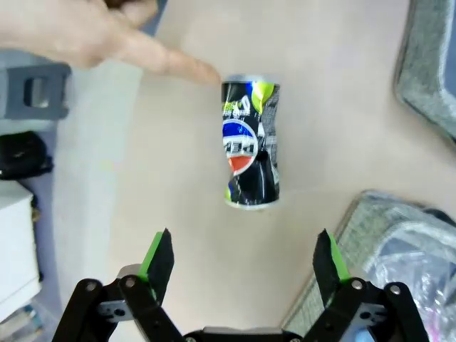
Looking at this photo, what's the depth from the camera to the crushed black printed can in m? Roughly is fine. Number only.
0.20
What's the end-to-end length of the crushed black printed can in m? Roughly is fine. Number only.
0.11
